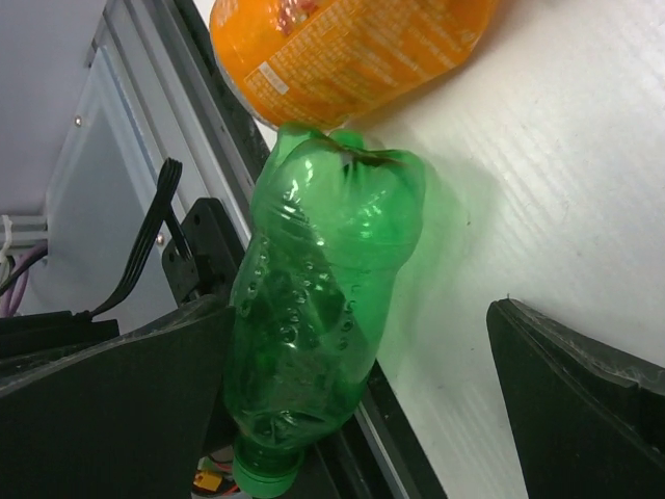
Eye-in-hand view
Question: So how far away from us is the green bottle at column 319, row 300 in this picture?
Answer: 0.139 m

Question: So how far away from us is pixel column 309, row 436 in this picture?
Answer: 0.156 m

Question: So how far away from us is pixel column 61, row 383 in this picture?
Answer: 0.077 m

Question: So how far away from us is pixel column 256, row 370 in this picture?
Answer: 0.149 m

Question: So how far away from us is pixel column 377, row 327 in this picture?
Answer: 0.148 m

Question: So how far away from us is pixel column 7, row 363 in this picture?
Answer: 0.154 m

